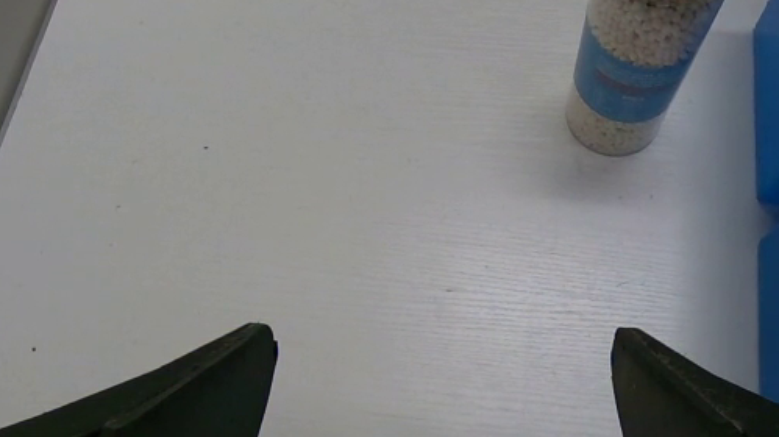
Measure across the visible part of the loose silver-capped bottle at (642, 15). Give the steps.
Actual size ≈ 5.6 cm
Opposite edges: (587, 4), (708, 30)
Apparent size = √((708 − 587)² + (30 − 4)²) = 124 px
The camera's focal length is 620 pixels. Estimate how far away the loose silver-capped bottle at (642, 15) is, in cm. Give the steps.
Distance = focal length × actual size ÷ apparent size = 620 × 5.6 ÷ 124 = 28.0 cm
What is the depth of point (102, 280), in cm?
36.4
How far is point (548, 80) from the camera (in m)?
0.394
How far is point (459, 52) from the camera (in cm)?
40.3
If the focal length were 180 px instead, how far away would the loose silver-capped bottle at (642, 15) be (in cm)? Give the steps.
Distance = focal length × actual size ÷ apparent size = 180 × 5.6 ÷ 124 = 8.1 cm
